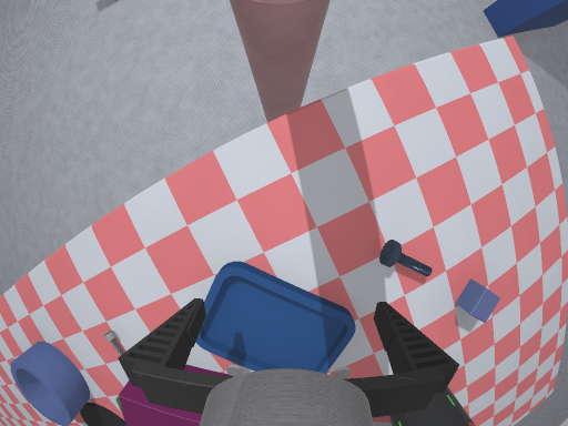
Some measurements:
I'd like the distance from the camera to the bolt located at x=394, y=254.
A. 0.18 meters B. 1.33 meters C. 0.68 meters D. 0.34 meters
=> A
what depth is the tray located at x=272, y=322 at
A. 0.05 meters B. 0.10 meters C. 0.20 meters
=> C
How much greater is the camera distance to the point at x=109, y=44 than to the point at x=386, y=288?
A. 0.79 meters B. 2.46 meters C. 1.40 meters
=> A
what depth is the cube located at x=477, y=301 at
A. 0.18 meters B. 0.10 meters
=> A
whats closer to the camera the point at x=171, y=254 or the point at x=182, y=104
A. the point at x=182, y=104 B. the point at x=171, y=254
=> B
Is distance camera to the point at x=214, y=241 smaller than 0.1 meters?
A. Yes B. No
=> B
